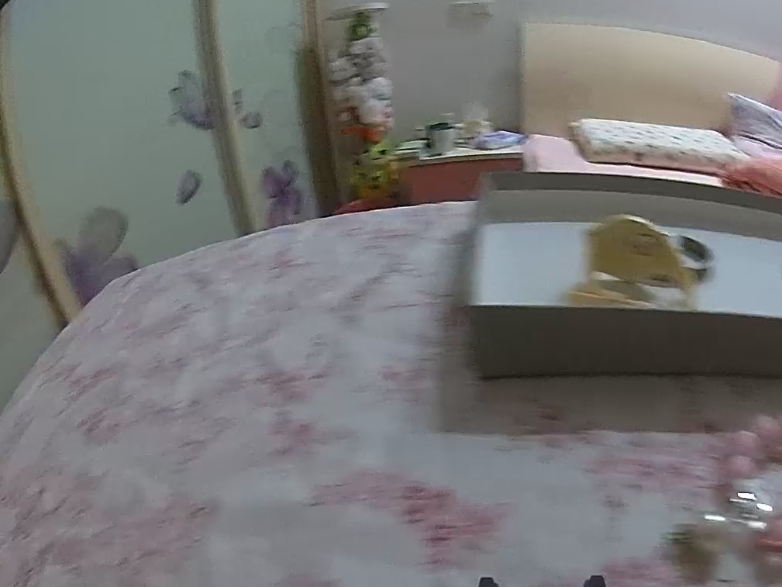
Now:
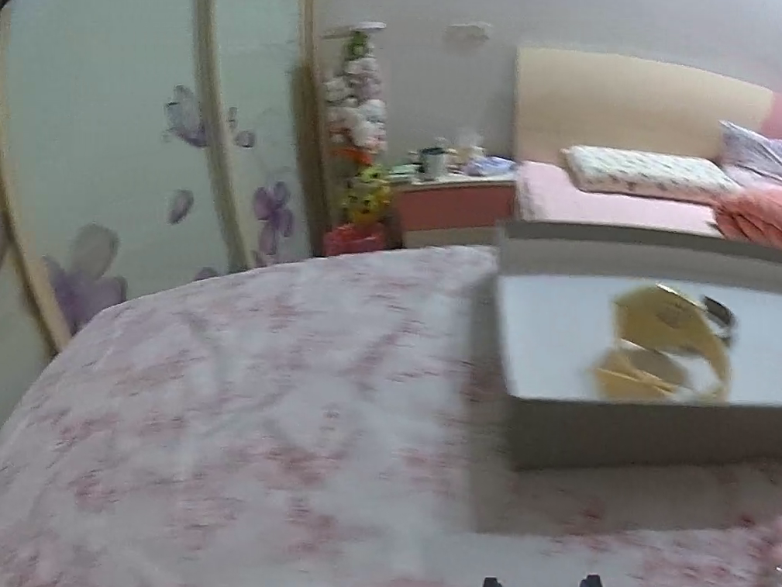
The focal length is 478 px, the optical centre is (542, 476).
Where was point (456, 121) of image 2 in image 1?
[463, 97]
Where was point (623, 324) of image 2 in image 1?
[594, 254]
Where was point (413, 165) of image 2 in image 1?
[421, 141]
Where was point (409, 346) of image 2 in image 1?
[395, 284]
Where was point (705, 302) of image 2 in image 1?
[682, 240]
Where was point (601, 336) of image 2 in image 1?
[576, 270]
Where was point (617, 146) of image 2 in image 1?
[625, 118]
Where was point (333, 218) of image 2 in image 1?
[343, 195]
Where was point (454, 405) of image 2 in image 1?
[432, 330]
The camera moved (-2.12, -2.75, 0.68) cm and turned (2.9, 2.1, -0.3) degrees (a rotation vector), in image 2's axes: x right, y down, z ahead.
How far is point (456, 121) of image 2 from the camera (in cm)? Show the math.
In image 1: (463, 97)
Lens distortion: too large to triangulate
Estimated depth ≈ 159.6 cm
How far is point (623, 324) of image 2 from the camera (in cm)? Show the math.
In image 1: (594, 254)
Lens distortion: too large to triangulate
Estimated depth ≈ 22.2 cm
